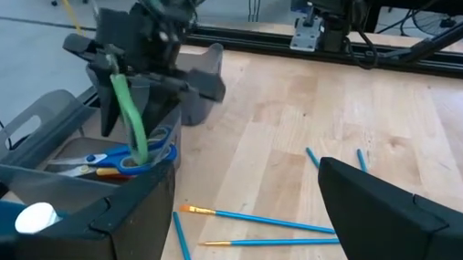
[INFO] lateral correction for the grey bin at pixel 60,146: left
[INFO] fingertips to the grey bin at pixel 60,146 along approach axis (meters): 0.290
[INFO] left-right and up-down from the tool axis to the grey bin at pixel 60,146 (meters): 0.240 left, 0.133 down
